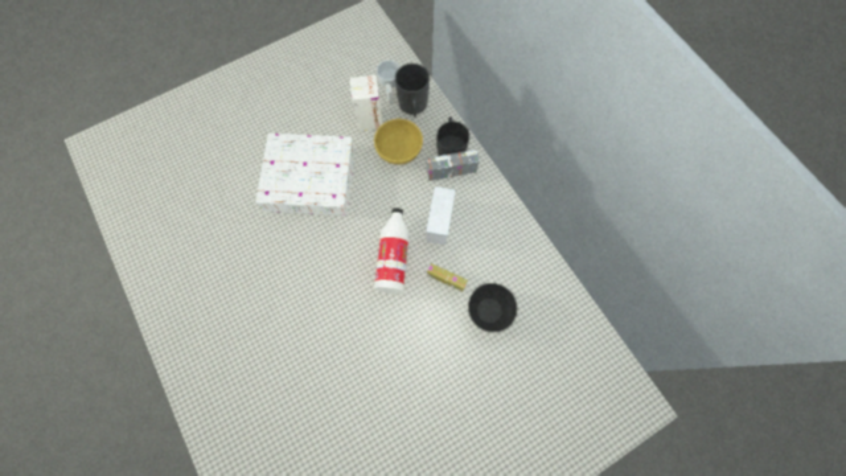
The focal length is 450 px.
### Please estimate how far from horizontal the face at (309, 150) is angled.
About 0°.

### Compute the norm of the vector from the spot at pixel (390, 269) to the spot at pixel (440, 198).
About 20.8 cm.

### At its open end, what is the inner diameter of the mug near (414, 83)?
About 8.5 cm.

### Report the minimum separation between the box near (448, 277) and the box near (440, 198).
About 6.3 cm.

